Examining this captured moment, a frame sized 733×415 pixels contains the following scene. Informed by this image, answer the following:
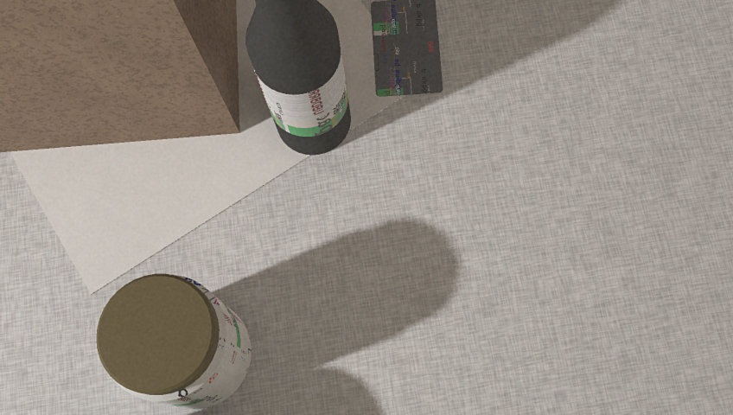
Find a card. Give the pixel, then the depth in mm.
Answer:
(405,47), 684 mm

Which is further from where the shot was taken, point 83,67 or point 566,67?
point 566,67

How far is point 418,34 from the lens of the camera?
687mm

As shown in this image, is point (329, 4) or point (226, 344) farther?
point (329, 4)

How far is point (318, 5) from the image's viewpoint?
516 mm

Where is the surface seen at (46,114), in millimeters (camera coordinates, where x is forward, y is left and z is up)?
(610, 234, 68)

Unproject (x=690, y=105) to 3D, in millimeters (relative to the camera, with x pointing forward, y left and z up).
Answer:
(662, -256, 81)

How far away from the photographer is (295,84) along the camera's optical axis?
1.759 ft

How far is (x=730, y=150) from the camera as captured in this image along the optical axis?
650 millimetres

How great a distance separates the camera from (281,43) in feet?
1.657

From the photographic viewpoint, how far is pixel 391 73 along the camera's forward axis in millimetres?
678

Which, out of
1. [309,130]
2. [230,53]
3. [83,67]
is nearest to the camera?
[83,67]

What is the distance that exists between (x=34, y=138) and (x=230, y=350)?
0.819ft

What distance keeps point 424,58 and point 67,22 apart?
29.3 centimetres

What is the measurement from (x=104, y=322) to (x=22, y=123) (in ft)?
0.644

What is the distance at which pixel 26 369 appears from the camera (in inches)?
24.56

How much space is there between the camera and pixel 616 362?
1.993 feet

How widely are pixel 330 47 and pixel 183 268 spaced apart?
8.65 inches
